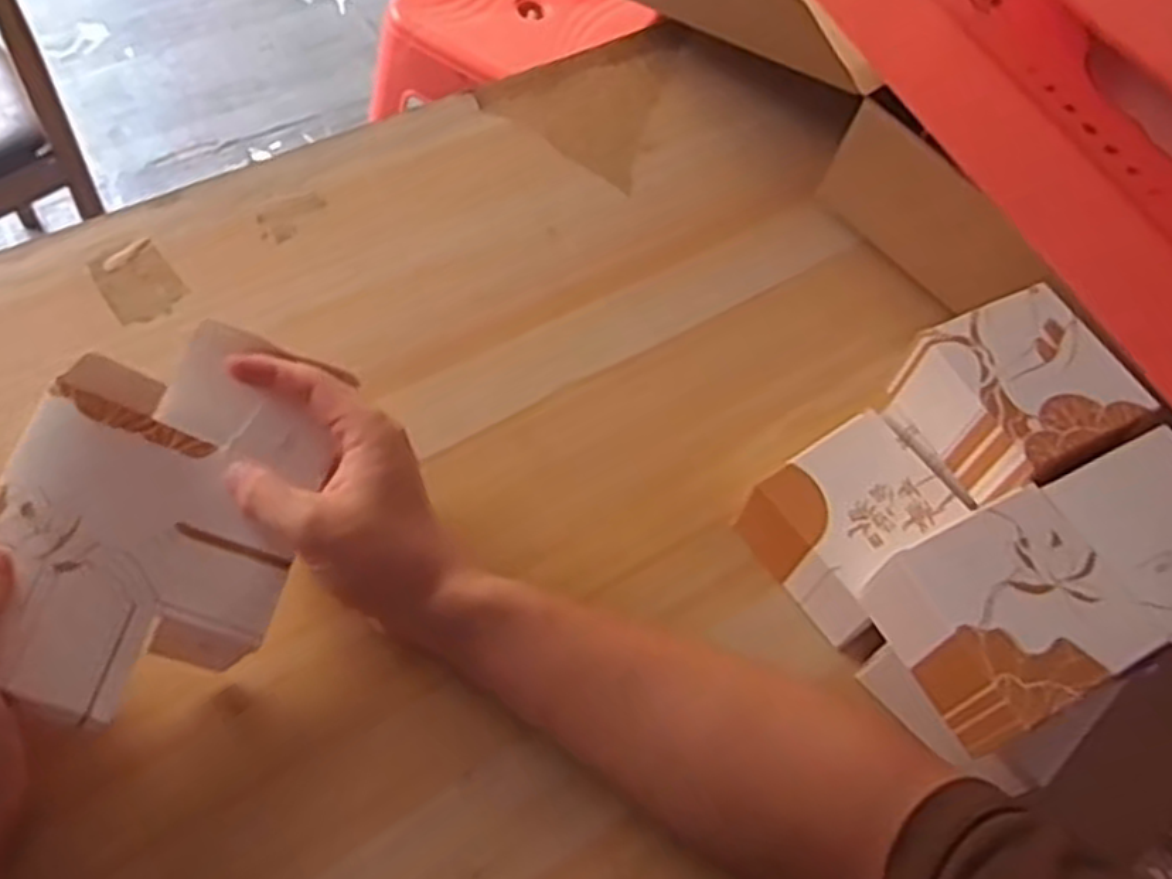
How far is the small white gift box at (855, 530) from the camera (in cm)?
51.8
